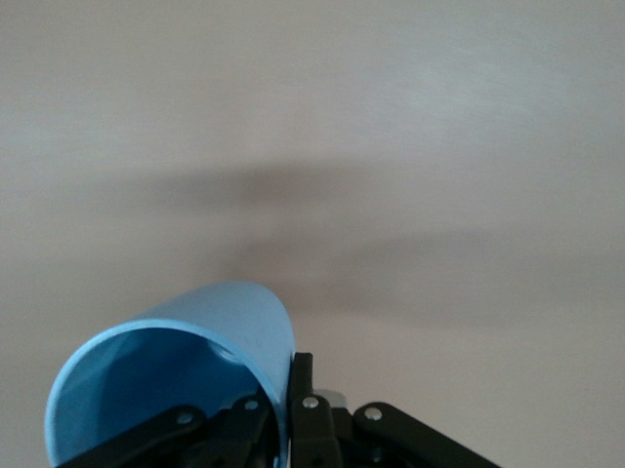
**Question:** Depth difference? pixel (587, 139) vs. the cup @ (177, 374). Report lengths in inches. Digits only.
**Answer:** 1.9

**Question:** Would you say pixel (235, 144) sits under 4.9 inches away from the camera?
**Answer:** No.

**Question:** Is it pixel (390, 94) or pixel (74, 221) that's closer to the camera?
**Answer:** pixel (390, 94)

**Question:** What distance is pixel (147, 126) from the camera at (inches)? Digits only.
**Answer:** 10.4

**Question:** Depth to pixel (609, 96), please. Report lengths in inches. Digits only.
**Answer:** 8.9

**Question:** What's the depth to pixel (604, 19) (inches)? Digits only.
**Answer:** 8.5

